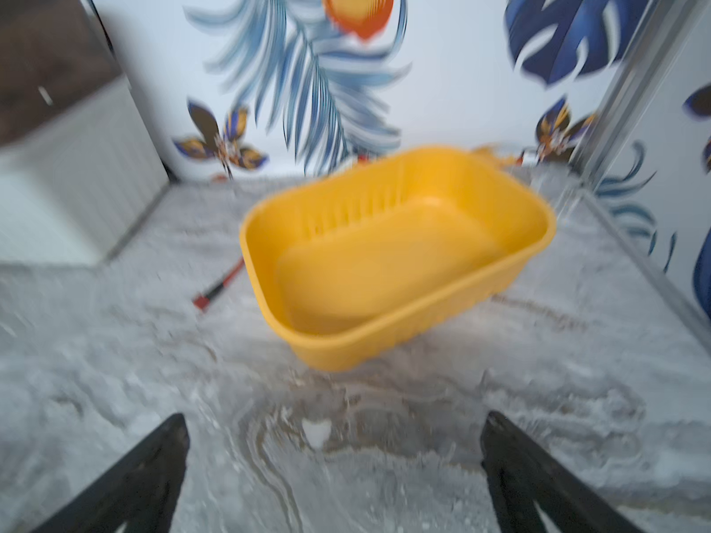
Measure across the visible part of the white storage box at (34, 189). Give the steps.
Actual size ≈ 12.8 cm
Edge pixels: (15, 142), (65, 264)
Size in pixels = √((65 - 15)² + (264 - 142)²) = 132 px
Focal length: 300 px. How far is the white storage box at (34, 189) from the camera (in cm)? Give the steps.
Depth = focal length × actual size / size in pixels = 300 × 12.8 / 132 = 29.1 cm
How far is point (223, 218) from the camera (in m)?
0.381
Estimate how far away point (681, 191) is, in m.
0.301
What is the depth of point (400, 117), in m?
0.407
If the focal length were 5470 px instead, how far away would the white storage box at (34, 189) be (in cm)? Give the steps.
Depth = focal length × actual size / size in pixels = 5470 × 12.8 / 132 = 530.4 cm
